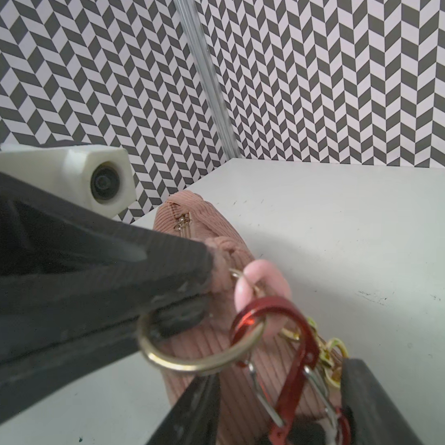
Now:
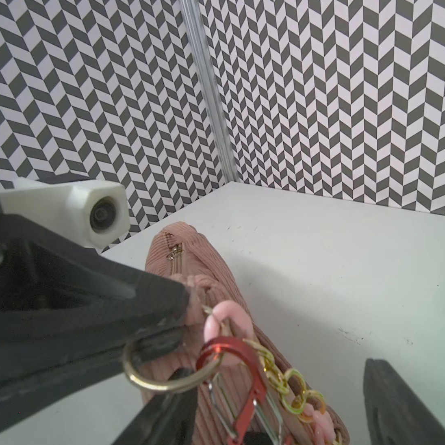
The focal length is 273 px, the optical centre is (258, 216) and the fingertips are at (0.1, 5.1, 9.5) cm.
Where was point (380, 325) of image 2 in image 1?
[404, 284]
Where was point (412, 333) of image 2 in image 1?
[439, 289]
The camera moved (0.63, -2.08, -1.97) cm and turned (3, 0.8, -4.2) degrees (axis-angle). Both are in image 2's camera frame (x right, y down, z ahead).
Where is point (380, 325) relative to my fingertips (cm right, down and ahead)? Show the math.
In image 1: (404, 284)
Lens distortion: small, but non-square pixels can throw off triangulation
Estimated depth ≈ 29.4 cm
Right of the camera ≈ 13.1 cm
Down from the camera ≈ 10.9 cm
From the fingertips = (right, down, depth) - fingertips = (13.1, 10.9, 29.4) - (0.1, 5.1, 9.5) = (13.0, 5.8, 19.9) cm
Between the fingers? no
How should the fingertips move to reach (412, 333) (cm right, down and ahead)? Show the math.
In image 1: (439, 289)
Lens distortion: small
Corrected for the turn = (439, 289) rotated by (-3, -0.8, 4.2) degrees = (430, 317)
Parallax in x = 430 - 412 = 18 px
Pixels from centre = 430 - 258 = 172 px
Depth = (focal length * move right - pixels from centre * move ahead) / parallax = (273 * 0.63 - 172 * (-1.97)) / 18 = (171.99 - (-338.84)) / 18 = 510.83 / 18 = 28.4 cm
Right of the camera ≈ 16.0 cm
Down from the camera ≈ 11.3 cm
From the fingertips = (right, down, depth) - fingertips = (16.0, 11.3, 28.4) - (0.1, 5.1, 9.5) = (15.9, 6.2, 18.9) cm
Between the fingers? no
